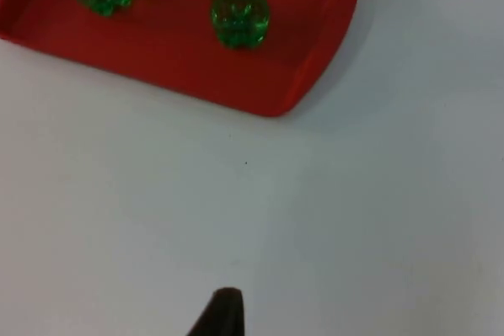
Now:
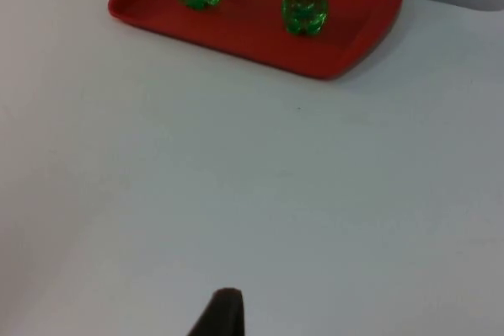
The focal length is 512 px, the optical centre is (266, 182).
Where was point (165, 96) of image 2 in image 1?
[77, 158]
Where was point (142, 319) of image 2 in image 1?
out of view
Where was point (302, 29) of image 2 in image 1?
[240, 43]
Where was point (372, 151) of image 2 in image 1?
[336, 222]
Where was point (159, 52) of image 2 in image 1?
[63, 87]
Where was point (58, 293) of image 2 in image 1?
out of view
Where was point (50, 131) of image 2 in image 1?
out of view
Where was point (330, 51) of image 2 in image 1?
[277, 72]
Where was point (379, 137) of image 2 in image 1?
[343, 201]
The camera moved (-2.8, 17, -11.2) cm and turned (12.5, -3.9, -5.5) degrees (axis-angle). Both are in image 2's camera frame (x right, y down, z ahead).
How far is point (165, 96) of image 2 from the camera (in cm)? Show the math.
Match in image 1: (77, 158)
Lens distortion: small
Corrected for the turn = (77, 158) rotated by (-12.5, 3.9, 5.5) degrees = (112, 253)
Parallax in y = 253 − 96 = 157 px
Pixels from centre = 253 − 182 = 71 px
Depth = (focal length × move down − pixels from centre × move ahead) / parallax = (512 × 17 − 71 × (-11.2)) / 157 = (8704 − (-795.2)) / 157 = 9499.2 / 157 = 60.5 cm
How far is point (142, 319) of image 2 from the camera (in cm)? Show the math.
Match in image 1: out of view, so can't triangulate
Depth ≈ 42.2 cm
